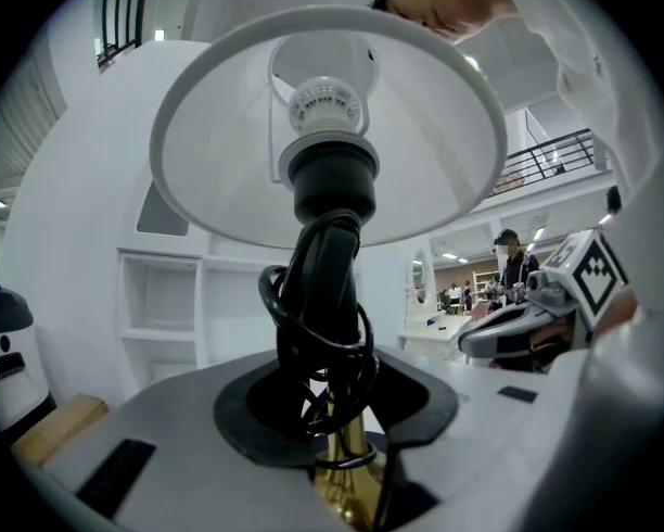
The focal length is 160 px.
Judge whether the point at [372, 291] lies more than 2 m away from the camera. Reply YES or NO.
NO

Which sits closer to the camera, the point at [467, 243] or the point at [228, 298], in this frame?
Looks like the point at [228, 298].

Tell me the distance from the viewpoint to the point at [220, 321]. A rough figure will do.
It's roughly 0.65 m from the lens.

